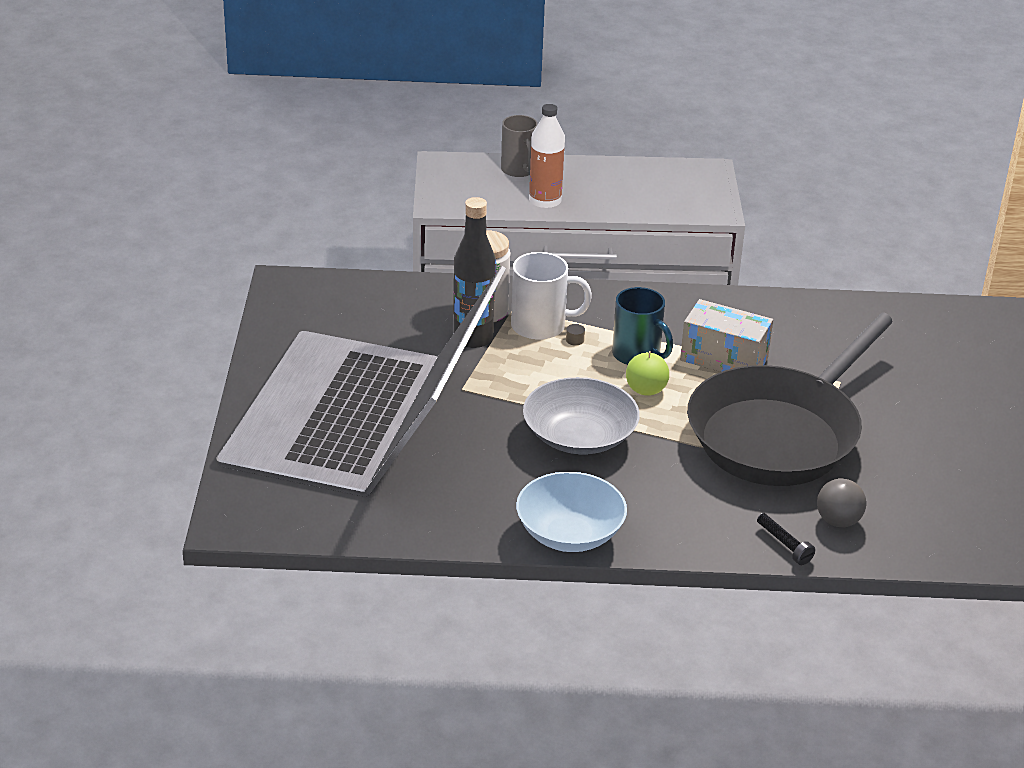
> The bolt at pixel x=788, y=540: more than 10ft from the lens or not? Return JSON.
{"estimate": false}
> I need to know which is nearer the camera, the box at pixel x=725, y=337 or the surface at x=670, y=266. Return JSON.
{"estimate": "box at pixel x=725, y=337"}
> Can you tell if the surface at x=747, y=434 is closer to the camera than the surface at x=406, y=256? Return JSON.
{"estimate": true}
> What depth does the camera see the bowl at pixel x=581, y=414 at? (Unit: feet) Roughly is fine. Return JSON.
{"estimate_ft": 9}
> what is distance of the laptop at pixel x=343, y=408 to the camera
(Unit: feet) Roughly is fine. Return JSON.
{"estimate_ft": 9}
